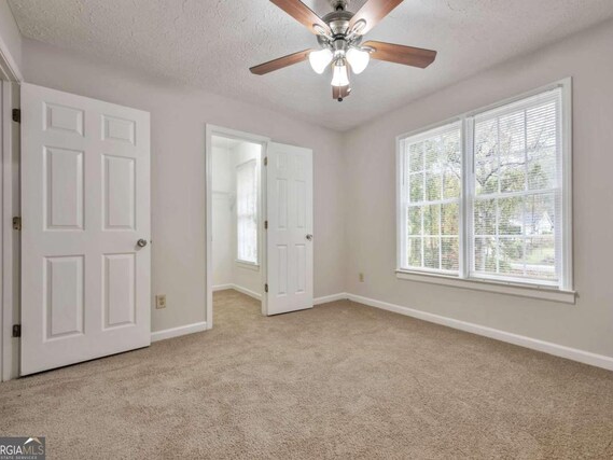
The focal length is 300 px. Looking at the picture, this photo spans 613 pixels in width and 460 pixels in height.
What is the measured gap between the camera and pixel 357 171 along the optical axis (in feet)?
13.8

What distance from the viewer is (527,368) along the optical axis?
2.07 m

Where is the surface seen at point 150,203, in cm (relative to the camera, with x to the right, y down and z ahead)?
(-139, -24, 279)

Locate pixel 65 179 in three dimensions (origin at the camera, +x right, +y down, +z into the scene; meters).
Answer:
(-1.78, -0.37, 2.33)

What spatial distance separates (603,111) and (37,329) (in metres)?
4.31

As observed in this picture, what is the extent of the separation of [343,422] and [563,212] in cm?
224

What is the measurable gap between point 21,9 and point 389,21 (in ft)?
7.90

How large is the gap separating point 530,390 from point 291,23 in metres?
2.87

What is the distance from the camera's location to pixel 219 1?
76.6 inches

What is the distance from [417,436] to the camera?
4.74ft

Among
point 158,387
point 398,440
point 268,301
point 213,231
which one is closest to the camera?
point 398,440

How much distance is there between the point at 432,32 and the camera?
2.18 metres

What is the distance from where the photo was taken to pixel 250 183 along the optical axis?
4.86 meters

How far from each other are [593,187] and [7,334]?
4.27m

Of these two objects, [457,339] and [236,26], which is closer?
[236,26]

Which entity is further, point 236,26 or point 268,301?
point 268,301

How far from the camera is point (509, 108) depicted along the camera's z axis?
257cm

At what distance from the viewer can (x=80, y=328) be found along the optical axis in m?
2.38

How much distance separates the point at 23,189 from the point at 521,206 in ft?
12.5

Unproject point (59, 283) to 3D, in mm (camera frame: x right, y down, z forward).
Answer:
(-1799, 395, 2309)

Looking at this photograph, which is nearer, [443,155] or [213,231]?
[443,155]

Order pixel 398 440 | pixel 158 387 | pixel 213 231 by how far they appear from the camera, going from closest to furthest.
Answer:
pixel 398 440, pixel 158 387, pixel 213 231

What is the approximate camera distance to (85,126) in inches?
94.8
